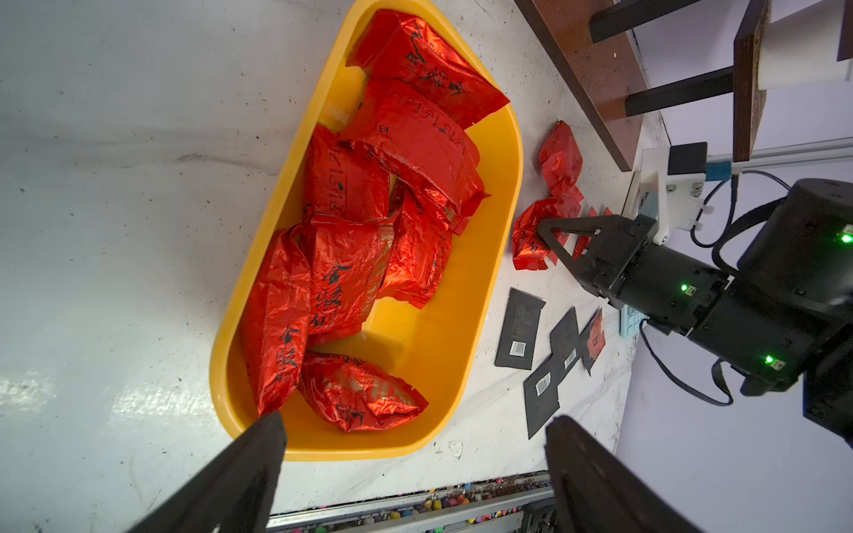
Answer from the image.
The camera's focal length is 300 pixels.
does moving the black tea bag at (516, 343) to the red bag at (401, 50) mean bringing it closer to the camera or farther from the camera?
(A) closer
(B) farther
(A)
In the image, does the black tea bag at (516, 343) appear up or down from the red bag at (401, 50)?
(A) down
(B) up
(A)
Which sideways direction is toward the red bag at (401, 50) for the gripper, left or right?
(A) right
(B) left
(B)
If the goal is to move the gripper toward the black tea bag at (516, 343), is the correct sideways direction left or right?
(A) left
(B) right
(B)
